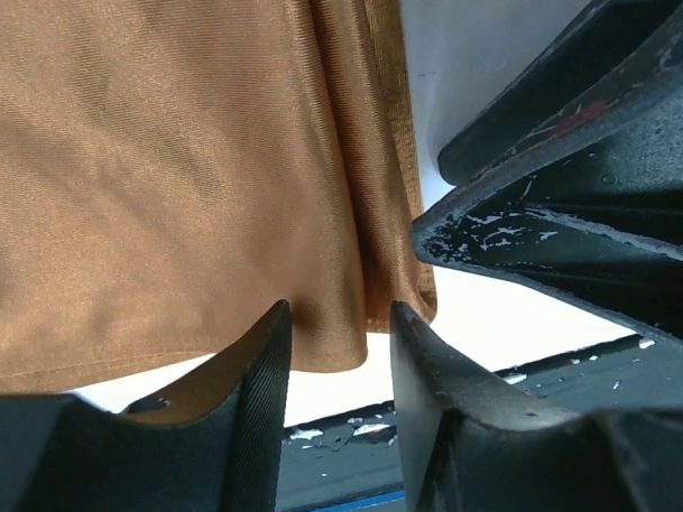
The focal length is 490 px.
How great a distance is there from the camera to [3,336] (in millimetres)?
176

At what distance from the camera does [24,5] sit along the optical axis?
117 mm

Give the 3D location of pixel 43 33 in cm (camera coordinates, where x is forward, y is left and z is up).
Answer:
(12.1, 7.6, 5.7)

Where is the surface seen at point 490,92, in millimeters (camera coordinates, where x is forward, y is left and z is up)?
(139, -43, 47)

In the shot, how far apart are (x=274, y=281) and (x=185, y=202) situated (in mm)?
39

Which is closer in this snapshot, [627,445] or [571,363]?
[627,445]

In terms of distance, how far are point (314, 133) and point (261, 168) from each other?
0.068 ft

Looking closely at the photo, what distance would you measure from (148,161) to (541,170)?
108 mm

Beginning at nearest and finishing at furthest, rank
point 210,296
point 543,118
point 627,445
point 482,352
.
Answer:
point 627,445 → point 543,118 → point 210,296 → point 482,352

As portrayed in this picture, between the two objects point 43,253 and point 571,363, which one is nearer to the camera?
point 43,253

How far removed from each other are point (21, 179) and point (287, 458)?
16.2cm

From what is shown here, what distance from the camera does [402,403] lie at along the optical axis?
11.8cm

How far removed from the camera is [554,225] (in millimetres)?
102

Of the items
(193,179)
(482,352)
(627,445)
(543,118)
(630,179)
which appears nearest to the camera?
(627,445)

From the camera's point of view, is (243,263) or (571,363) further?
(571,363)

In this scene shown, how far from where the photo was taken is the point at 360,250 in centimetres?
15.5

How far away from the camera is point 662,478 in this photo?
0.100ft

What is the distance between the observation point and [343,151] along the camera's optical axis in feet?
0.46

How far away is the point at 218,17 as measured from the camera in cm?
12.2

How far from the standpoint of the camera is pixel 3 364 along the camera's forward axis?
18.4cm

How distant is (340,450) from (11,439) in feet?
0.70

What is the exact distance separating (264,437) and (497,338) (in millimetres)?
128

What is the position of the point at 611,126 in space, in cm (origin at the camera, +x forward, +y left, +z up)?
(7.6, -4.3, 2.1)
